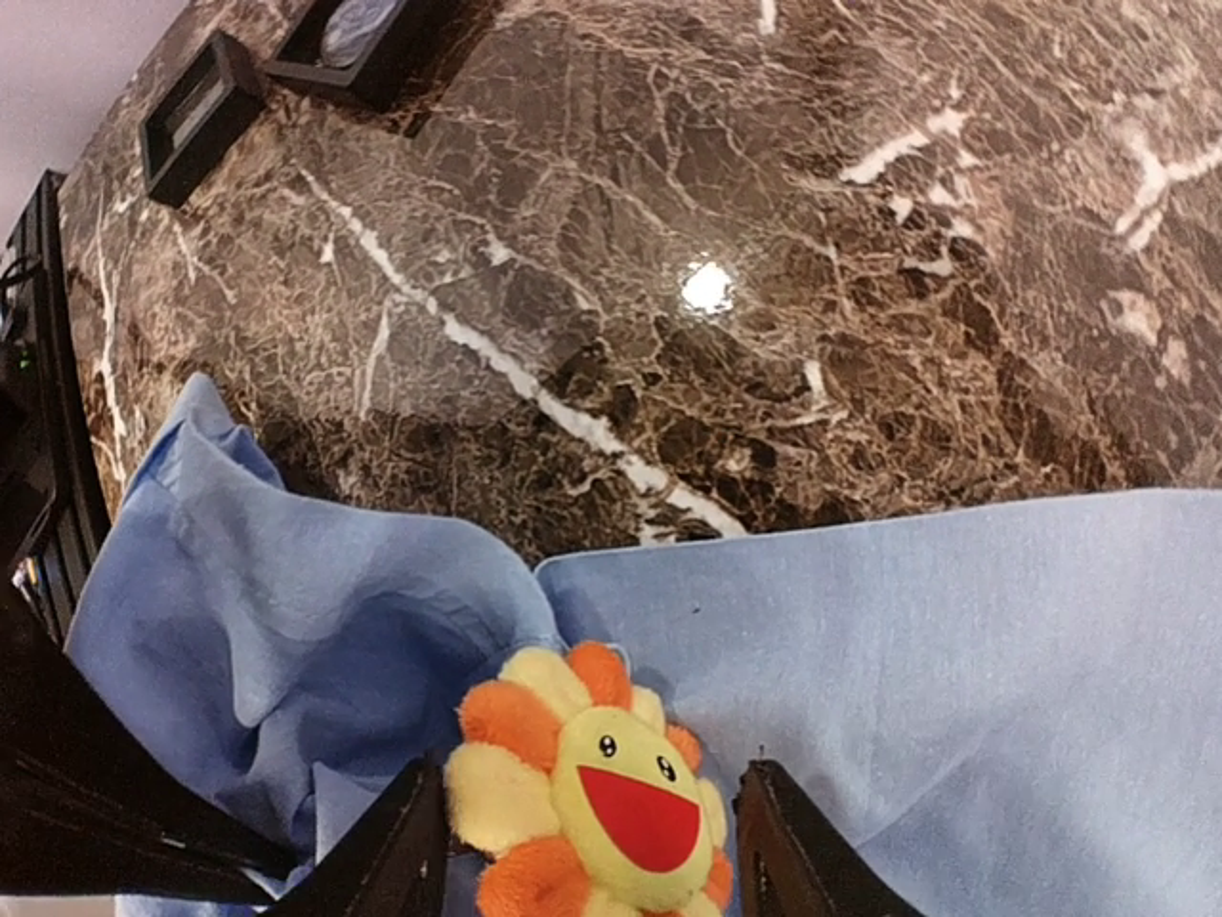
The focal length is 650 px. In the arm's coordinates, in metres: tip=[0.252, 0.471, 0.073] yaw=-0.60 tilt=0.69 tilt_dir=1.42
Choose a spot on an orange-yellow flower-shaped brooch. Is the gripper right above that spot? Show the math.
Orange-yellow flower-shaped brooch: at (575, 784)
Going straight down, the gripper lands at: (607, 781)
Offset right in the picture ≈ -0.004 m
Offset up in the picture ≈ 0.000 m
Picture right, in the arm's axes = (cos(yaw), sin(yaw)) = (cos(-0.60), sin(-0.60)) = (0.825, -0.565)
Picture up, in the arm's axes = (-sin(yaw), cos(yaw)) = (0.565, 0.825)
Move = offset right × picture right + offset up × picture up = -0.004 × (0.825, -0.565) + 0.000 × (0.565, 0.825) = (-0.003, 0.002) m
Target = tip + move = (0.252, 0.471) + (-0.003, 0.002) = (0.249, 0.473) m
Distance to move = √((-0.003)² + 0.002²) = 0.004 m
Lined up (within 0.02 m)? 0.004 < 0.02, so yes
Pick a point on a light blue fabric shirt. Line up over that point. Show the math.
Light blue fabric shirt: at (986, 686)
Going straight down, the gripper lands at: (607, 781)
Offset right in the picture ≈ 0.070 m
Offset up in the picture ≈ 0.007 m
Picture right, in the arm's axes = (cos(yaw), sin(yaw)) = (cos(-0.60), sin(-0.60)) = (0.825, -0.565)
Picture up, in the arm's axes = (-sin(yaw), cos(yaw)) = (0.565, 0.825)
Move = offset right × picture right + offset up × picture up = 0.070 × (0.825, -0.565) + 0.007 × (0.565, 0.825) = (0.062, -0.034) m
Target = tip + move = (0.252, 0.471) + (0.062, -0.034) = (0.314, 0.437) m
Distance to move = √(0.062² + (-0.034)²) = 0.071 m
Lined up already (within 0.02 m)? 0.071 ≥ 0.02, so no
